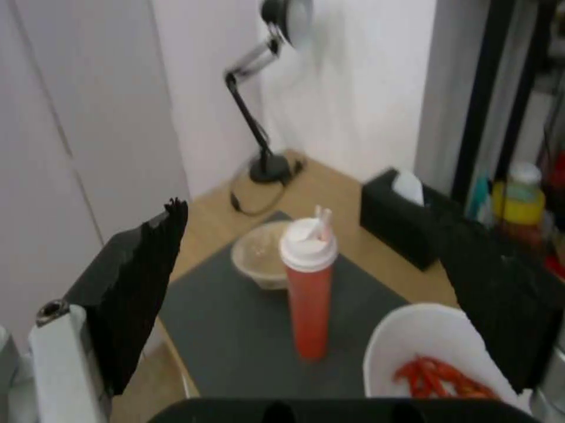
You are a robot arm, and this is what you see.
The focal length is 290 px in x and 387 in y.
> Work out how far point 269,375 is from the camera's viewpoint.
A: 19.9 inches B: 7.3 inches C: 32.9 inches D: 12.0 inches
A
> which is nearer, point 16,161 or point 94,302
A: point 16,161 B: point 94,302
B
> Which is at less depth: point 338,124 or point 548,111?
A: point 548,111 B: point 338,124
B
